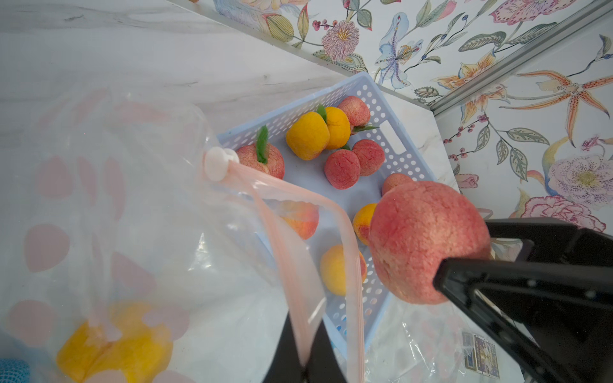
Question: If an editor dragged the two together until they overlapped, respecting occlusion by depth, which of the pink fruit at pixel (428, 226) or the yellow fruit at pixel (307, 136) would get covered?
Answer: The yellow fruit.

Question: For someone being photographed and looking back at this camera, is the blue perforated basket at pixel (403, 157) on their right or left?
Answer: Left.

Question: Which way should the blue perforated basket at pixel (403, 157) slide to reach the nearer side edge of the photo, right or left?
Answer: Right.

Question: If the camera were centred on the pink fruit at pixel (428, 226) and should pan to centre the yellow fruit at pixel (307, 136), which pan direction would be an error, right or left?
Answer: Right.

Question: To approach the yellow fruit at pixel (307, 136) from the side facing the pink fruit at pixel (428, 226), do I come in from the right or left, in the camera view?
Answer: Right.

